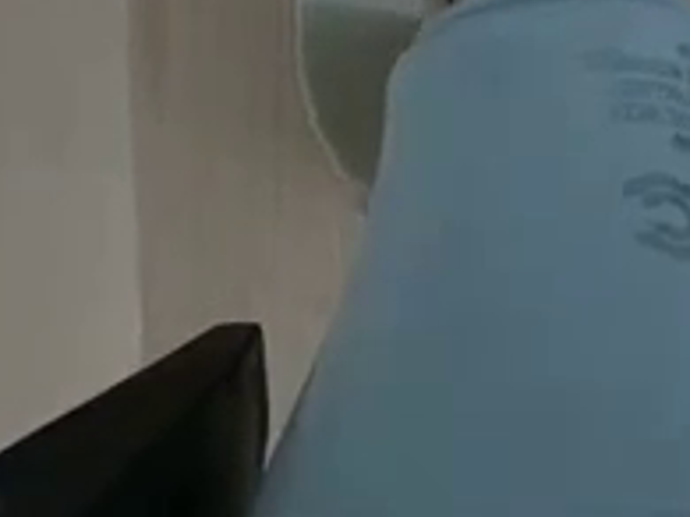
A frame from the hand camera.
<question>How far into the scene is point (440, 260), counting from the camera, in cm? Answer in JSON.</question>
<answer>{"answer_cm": 7}</answer>
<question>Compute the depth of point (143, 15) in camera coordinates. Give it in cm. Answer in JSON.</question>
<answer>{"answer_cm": 23}</answer>
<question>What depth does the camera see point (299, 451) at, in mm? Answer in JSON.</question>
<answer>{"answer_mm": 74}</answer>
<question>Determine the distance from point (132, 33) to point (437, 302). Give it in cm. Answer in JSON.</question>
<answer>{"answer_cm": 17}</answer>
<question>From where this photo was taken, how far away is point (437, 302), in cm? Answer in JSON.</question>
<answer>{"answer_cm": 7}</answer>
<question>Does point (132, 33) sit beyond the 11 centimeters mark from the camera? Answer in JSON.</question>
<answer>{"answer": true}</answer>
